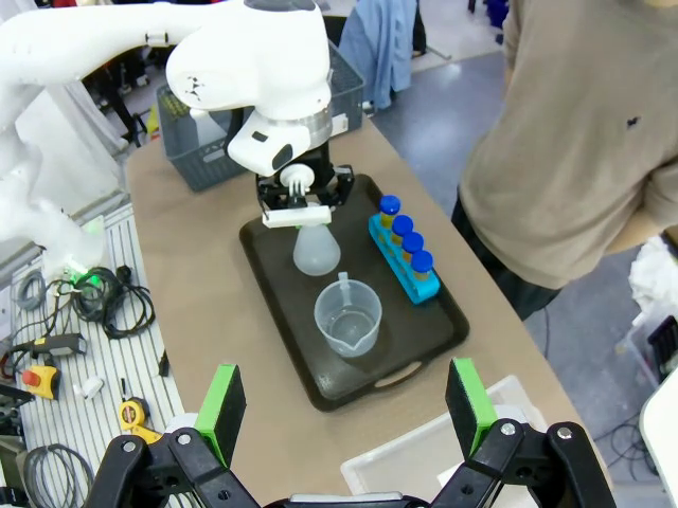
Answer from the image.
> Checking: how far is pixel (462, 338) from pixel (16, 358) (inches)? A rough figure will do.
45 in.
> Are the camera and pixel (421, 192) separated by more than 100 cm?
No.
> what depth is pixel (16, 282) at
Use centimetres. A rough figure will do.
93 cm.
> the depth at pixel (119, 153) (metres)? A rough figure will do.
2.13 m.
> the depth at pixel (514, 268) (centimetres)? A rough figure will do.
73 cm.
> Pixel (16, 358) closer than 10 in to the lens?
No.
